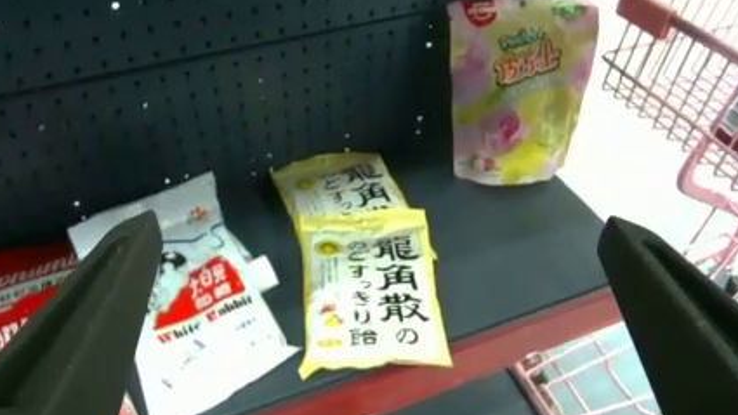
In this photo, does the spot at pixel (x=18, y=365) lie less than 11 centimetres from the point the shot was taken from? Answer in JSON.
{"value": true}
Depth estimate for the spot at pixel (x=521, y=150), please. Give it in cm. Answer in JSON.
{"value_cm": 65.6}
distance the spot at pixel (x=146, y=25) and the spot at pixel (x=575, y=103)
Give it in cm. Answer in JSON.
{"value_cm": 45.8}
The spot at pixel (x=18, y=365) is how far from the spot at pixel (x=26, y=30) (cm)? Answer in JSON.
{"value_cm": 49.5}
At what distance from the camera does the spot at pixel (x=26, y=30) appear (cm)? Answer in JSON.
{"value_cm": 48.1}
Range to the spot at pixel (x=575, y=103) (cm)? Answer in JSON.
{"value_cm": 66.2}
